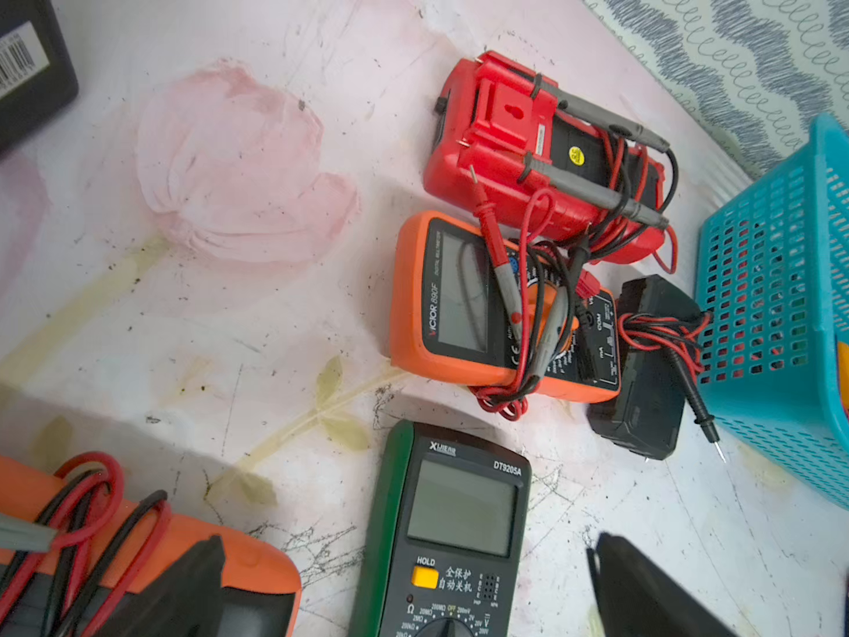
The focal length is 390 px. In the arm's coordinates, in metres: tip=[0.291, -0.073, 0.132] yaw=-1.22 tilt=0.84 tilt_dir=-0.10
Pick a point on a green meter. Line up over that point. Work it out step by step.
Green meter: at (432, 615)
Spot straight below the gripper: (308, 505)
Offset right in the image ≈ 0.056 m
Offset up in the image ≈ -0.046 m
Image right, in the arm's axes = (cos(yaw), sin(yaw)) = (cos(-1.22), sin(-1.22)) = (0.344, -0.939)
Image up, in the arm's axes = (-sin(yaw), cos(yaw)) = (0.939, 0.344)
Move = offset right · image right + offset up · image up = 0.056 · (0.344, -0.939) + (-0.046) · (0.939, 0.344) = (-0.024, -0.068) m
Target = tip + move = (0.291, -0.073) + (-0.024, -0.068) = (0.267, -0.141) m
Length of the move = √((-0.024)² + (-0.068)²) = 0.072 m
Already lined up (within 0.02 m)? 0.072 ≥ 0.02, so no
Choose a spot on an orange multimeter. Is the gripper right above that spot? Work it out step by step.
Orange multimeter: at (451, 328)
Spot straight below the gripper: (308, 505)
Offset right in the image ≈ 0.055 m
Offset up in the image ≈ 0.081 m
Image right, in the arm's axes = (cos(yaw), sin(yaw)) = (cos(-1.22), sin(-1.22)) = (0.344, -0.939)
Image up, in the arm's axes = (-sin(yaw), cos(yaw)) = (0.939, 0.344)
Move = offset right · image right + offset up · image up = 0.055 · (0.344, -0.939) + 0.081 · (0.939, 0.344) = (0.095, -0.024) m
Target = tip + move = (0.291, -0.073) + (0.095, -0.024) = (0.386, -0.097) m
Length of the move = √(0.095² + (-0.024)²) = 0.098 m
Lined up (within 0.02 m)? 0.098 ≥ 0.02, so no
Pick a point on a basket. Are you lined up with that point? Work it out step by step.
Basket: at (820, 268)
Spot straight below the gripper: (308, 505)
Offset right in the image ≈ 0.307 m
Offset up in the image ≈ 0.136 m
Image right, in the arm's axes = (cos(yaw), sin(yaw)) = (cos(-1.22), sin(-1.22)) = (0.344, -0.939)
Image up, in the arm's axes = (-sin(yaw), cos(yaw)) = (0.939, 0.344)
Move = offset right · image right + offset up · image up = 0.307 · (0.344, -0.939) + 0.136 · (0.939, 0.344) = (0.233, -0.241) m
Target = tip + move = (0.291, -0.073) + (0.233, -0.241) = (0.524, -0.314) m
Length of the move = √(0.233² + (-0.241)²) = 0.335 m
Lined up (within 0.02 m)? 0.335 ≥ 0.02, so no
